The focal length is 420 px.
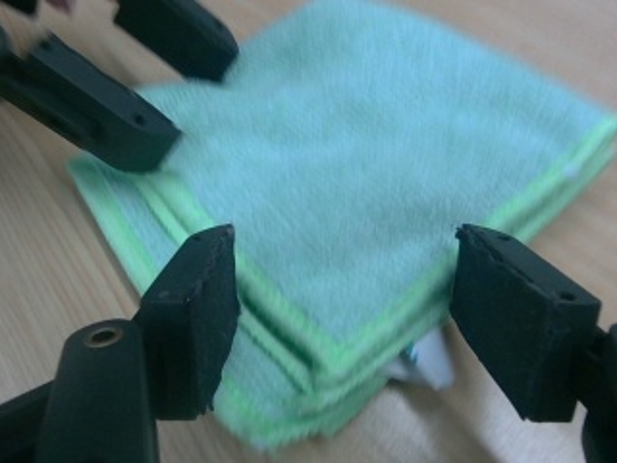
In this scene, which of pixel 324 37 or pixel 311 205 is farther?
pixel 324 37

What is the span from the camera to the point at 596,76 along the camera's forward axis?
163 mm

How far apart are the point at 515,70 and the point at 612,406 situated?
0.301 feet

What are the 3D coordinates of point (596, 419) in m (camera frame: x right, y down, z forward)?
(0.041, 0.027, 0.060)

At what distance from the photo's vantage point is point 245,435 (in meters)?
0.082

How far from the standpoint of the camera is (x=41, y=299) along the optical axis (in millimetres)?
125

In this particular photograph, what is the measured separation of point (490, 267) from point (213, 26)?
117 mm

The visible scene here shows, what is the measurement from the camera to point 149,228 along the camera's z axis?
10.7 cm

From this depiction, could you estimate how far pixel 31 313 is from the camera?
123 millimetres

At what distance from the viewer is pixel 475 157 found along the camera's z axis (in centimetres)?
10.3

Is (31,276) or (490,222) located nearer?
(490,222)

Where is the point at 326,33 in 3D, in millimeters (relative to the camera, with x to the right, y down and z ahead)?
(6, -65, 137)

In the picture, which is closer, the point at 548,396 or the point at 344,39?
the point at 548,396

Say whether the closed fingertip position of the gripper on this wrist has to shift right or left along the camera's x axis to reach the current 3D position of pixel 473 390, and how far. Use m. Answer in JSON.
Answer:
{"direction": "right", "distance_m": 0.032}

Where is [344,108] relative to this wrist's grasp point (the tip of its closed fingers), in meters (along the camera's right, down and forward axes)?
(0.001, -0.042, 0.010)

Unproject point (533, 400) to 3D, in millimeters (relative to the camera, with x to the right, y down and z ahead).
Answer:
(36, 27, 67)

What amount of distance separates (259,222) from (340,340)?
34 millimetres

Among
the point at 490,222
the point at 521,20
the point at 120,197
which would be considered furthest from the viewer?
the point at 521,20

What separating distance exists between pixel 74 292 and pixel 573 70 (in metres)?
0.198

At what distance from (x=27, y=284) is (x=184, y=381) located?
0.305 ft

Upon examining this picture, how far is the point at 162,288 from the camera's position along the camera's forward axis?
6.7 cm

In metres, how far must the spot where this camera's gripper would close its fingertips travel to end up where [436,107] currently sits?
0.048

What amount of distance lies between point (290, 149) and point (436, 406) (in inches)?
3.01

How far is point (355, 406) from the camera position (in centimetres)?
9.6

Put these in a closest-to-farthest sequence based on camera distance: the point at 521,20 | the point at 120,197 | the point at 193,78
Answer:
1. the point at 120,197
2. the point at 193,78
3. the point at 521,20

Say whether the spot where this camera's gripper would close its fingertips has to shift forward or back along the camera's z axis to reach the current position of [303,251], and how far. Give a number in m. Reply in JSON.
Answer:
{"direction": "back", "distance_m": 0.018}

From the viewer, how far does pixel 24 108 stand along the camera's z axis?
0.360ft
